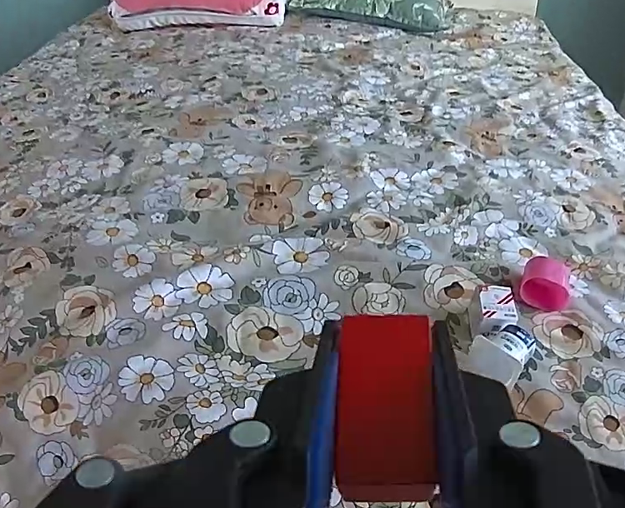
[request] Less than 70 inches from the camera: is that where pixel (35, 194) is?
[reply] yes
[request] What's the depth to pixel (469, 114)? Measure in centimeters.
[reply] 109 centimeters
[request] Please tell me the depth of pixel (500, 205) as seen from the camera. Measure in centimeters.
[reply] 81 centimeters
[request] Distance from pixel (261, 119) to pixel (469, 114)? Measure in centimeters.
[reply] 47 centimeters
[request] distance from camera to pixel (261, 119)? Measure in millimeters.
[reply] 1047 millimeters
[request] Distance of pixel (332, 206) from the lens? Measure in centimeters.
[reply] 79 centimeters
